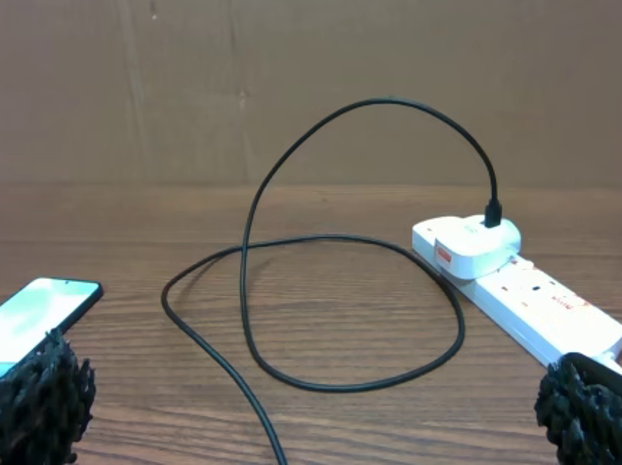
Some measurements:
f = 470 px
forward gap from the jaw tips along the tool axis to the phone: 25.5 cm.
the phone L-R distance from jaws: Left 24.3 cm.
